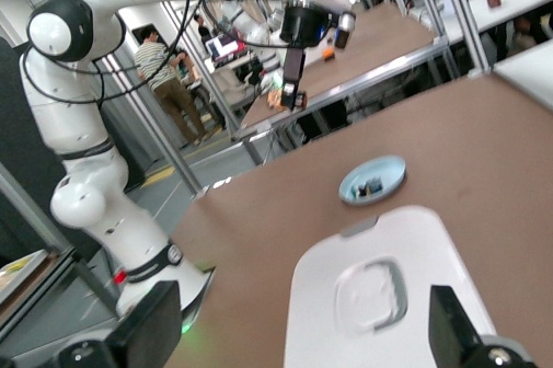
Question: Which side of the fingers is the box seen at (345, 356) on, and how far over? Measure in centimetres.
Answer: Looks like 2.2cm right.

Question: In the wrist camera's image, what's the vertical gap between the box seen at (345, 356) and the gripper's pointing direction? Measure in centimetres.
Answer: 20.1cm down in the wrist view.

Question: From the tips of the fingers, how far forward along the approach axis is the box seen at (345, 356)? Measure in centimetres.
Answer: Still 25.8cm.

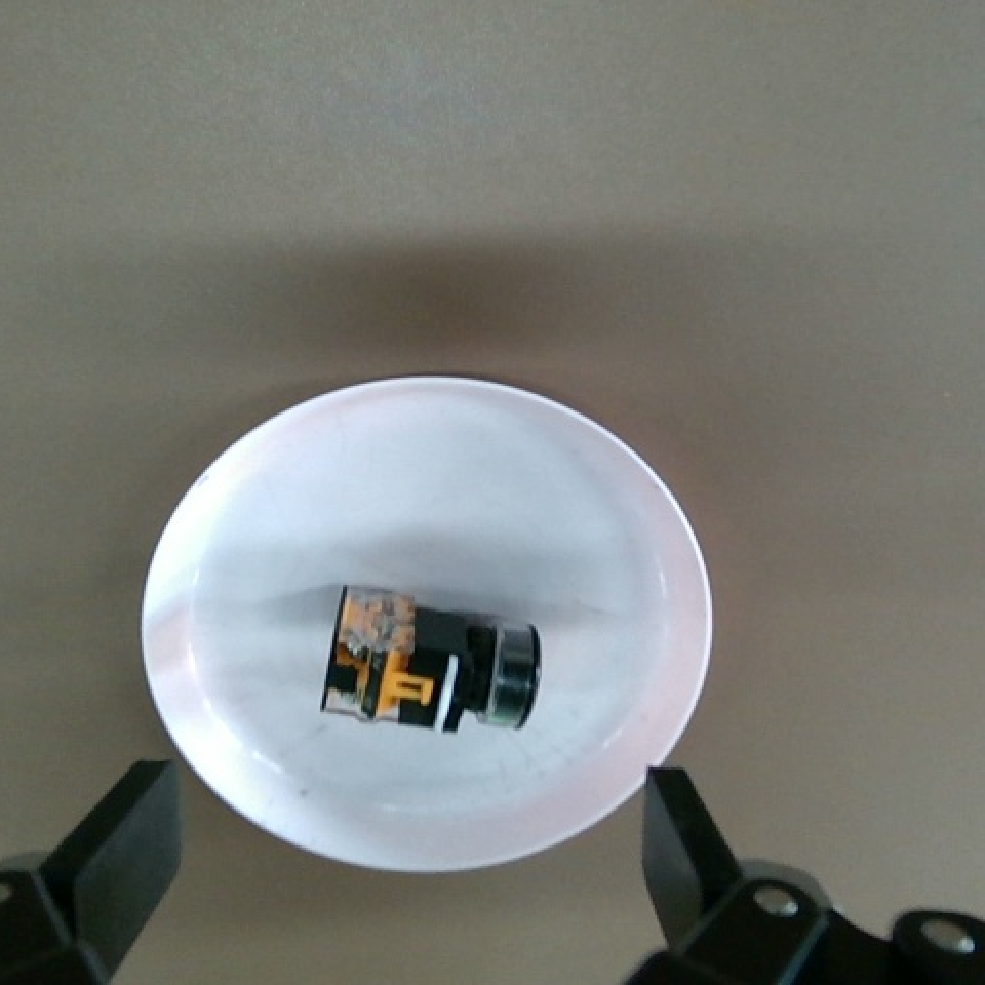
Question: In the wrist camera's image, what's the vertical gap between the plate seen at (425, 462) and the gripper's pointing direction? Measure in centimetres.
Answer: 5.9cm up in the wrist view.

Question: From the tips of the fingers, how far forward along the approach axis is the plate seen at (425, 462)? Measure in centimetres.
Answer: Still 9.8cm.

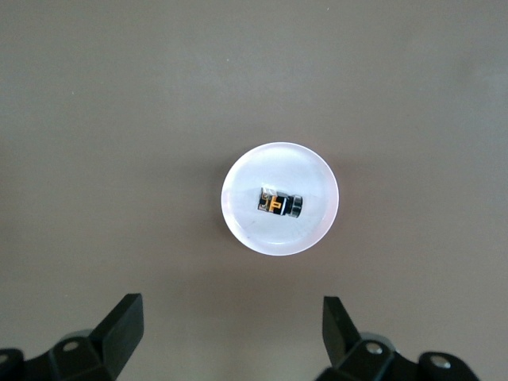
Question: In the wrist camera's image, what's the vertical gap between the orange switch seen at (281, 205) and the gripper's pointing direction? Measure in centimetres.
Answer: 0.4cm up in the wrist view.

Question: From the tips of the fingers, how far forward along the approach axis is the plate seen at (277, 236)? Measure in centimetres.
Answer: Still 34.8cm.

